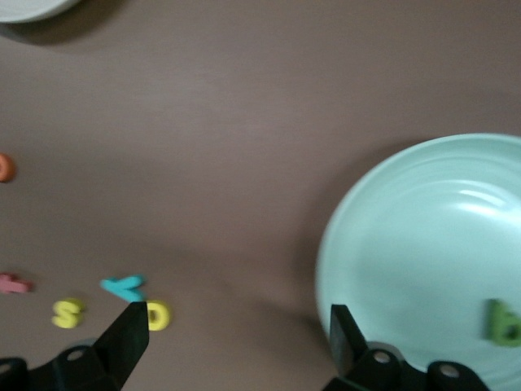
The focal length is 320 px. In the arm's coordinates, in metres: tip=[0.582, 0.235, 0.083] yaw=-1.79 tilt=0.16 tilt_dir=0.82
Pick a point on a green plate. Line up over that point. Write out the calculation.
Green plate: pixel (420, 252)
Going straight down, the gripper lands at: (263, 266)
Gap right in the image ≈ 0.118 m
Gap up in the image ≈ 0.015 m
Image right, in the arm's axes = (cos(yaw), sin(yaw)) = (cos(-1.79), sin(-1.79)) = (-0.217, -0.976)
Image up, in the arm's axes = (-sin(yaw), cos(yaw)) = (0.976, -0.217)
Move = gap right * image right + gap up * image up = 0.118 * (-0.217, -0.976) + 0.015 * (0.976, -0.217) = (-0.011, -0.118) m
Goal = tip + move = (0.582, 0.235) + (-0.011, -0.118) = (0.571, 0.117) m
Distance to move = sqrt((-0.011)^2 + (-0.118)^2) = 0.119 m
Lined up to begin with (within 0.02 m)? 0.119 >= 0.02, so no
